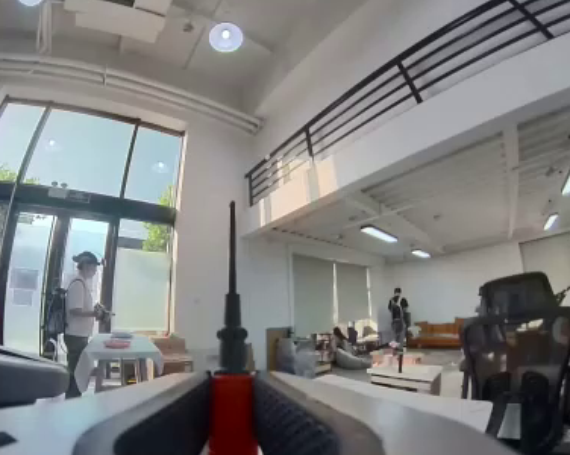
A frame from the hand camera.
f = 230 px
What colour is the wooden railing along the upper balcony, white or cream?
Neither, the railing is black.
Measure the straight-line distance from the red handle at (x=231, y=434) to the surface at (x=369, y=199).
around 3.64 m
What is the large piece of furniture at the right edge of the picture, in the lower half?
A black office chair.
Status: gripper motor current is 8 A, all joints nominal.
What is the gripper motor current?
The gripper motor current is 8 A.
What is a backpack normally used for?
It is used for carrying belongings on a person's back.
